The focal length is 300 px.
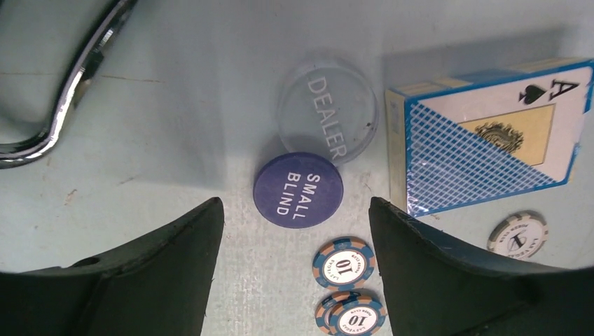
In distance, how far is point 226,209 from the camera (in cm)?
16.5

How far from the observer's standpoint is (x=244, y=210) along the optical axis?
0.17 metres

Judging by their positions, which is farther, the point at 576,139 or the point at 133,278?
the point at 576,139

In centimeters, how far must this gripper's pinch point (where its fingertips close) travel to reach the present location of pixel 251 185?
2.8

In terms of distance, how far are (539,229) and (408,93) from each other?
147mm

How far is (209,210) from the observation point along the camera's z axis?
127mm

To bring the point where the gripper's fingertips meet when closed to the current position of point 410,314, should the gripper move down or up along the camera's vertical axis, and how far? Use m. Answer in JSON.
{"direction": "down", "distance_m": 0.029}

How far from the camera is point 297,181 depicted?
158 mm

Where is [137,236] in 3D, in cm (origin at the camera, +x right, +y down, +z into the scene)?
(-8.9, 3.7, 16.6)

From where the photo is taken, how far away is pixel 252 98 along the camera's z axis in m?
0.14

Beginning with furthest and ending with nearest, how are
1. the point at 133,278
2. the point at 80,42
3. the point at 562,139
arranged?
1. the point at 562,139
2. the point at 80,42
3. the point at 133,278

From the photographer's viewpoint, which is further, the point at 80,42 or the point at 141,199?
the point at 141,199

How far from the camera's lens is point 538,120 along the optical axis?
14.0cm

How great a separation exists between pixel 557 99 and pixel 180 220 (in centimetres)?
17.3

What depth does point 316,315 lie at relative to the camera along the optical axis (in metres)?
0.20

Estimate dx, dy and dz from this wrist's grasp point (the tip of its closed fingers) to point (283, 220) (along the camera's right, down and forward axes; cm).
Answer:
(-0.7, 1.1, 1.9)

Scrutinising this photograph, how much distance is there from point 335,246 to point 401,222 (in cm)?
8.1

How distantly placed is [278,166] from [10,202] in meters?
0.14

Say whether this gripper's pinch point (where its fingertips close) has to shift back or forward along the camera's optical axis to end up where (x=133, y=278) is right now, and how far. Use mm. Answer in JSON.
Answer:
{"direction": "back", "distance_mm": 80}

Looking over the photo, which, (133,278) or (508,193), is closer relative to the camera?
(133,278)

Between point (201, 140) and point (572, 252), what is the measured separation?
0.857 ft

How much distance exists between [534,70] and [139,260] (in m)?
0.17

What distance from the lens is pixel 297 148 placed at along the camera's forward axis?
6.13 inches

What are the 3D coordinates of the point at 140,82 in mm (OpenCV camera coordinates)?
(-71, -39, 134)

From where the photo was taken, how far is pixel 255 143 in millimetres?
152

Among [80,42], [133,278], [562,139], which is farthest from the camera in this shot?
[562,139]

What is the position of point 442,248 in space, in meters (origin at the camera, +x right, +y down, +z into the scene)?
(0.040, 0.022, 0.084)
